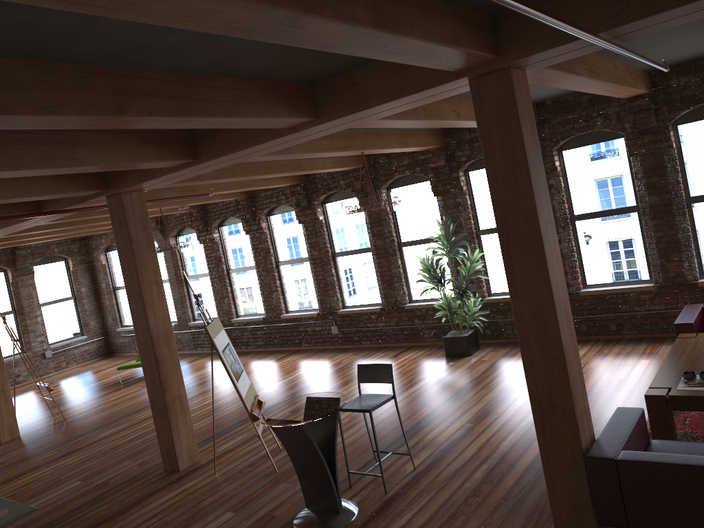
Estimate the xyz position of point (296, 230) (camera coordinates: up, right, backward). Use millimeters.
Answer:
(101, -1070, -11779)

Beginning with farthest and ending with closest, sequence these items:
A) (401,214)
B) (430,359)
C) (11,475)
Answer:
1. (401,214)
2. (430,359)
3. (11,475)

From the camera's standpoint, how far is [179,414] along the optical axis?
263 inches

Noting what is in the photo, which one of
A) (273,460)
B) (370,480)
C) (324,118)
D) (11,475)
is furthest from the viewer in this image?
(11,475)

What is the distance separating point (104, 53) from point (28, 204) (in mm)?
4900

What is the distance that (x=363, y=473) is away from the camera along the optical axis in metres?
5.27

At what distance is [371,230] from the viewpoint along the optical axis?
10.5 metres

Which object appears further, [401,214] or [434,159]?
[401,214]

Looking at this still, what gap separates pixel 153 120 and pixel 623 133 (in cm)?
642

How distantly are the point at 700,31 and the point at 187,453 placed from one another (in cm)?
670

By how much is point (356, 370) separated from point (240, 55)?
6718mm

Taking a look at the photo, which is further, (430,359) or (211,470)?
(430,359)

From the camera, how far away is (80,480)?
6969 mm

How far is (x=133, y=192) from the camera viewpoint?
6.62 meters

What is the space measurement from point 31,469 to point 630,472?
23.7 ft

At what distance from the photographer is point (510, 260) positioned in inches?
158

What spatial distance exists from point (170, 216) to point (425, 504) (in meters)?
10.3

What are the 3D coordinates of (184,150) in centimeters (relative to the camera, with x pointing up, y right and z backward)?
(75, -148, -540)

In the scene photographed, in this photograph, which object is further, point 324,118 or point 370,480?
point 370,480

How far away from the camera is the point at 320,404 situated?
4.90 m

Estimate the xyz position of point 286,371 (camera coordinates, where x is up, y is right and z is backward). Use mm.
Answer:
(-2287, -1106, -10260)

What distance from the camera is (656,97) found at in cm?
760

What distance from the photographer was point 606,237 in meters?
8.41
